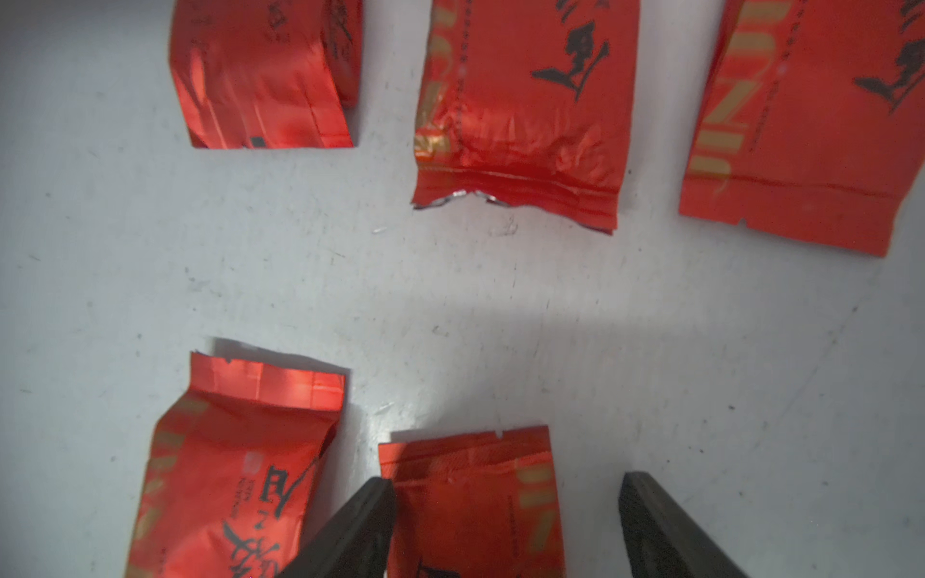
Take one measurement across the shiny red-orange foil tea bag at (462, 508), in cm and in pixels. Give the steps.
Physical size ≈ 4.5 cm
Opposite edges: (397, 514), (558, 501)
Apparent size = sqrt((558 - 397)^2 + (514 - 501)^2) = 162 px
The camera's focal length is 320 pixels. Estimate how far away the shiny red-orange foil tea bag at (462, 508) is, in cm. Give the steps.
Distance from the camera = focal length * physical size / apparent size = 320 * 4.5 / 162 = 8.9 cm
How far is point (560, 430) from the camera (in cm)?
9.7
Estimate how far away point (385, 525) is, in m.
0.08
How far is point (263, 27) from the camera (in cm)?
8.9
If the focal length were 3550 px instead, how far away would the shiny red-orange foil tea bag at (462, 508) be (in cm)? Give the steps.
Distance from the camera = focal length * physical size / apparent size = 3550 * 4.5 / 162 = 98.6 cm
